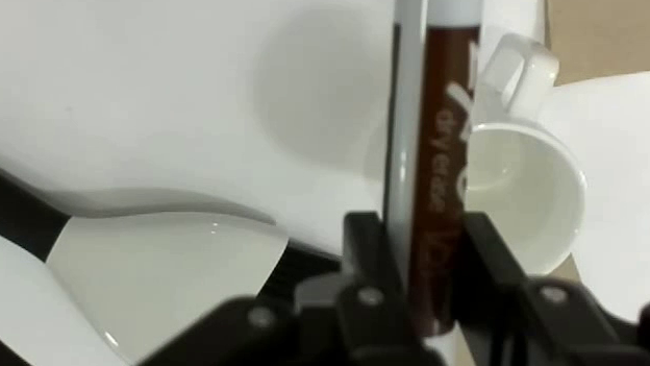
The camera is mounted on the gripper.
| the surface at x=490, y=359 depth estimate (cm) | 13.8 |
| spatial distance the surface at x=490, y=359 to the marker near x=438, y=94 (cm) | 4.9 |
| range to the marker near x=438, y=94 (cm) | 14.3 |
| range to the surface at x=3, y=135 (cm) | 44.7 |
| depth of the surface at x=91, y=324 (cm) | 47.2 |
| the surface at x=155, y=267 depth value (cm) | 45.5 |
